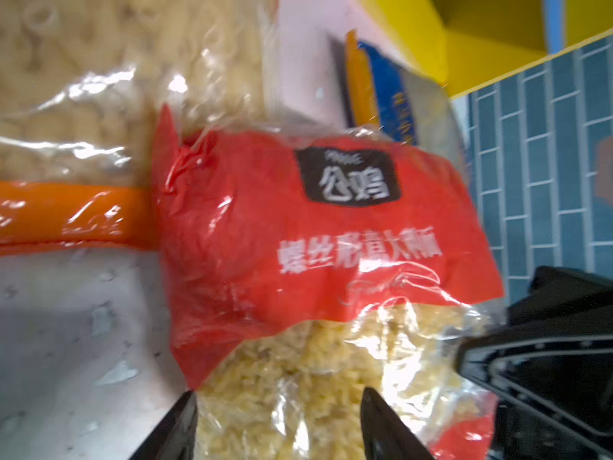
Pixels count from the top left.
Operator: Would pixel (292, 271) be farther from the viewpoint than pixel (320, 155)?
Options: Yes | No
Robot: No
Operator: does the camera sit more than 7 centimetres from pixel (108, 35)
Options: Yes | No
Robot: Yes
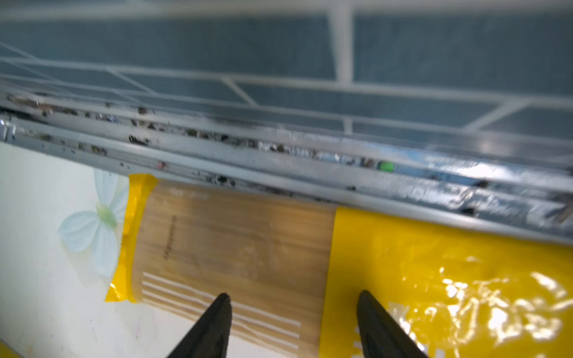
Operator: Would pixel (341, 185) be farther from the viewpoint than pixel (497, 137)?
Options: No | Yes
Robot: Yes
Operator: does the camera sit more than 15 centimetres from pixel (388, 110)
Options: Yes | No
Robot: No
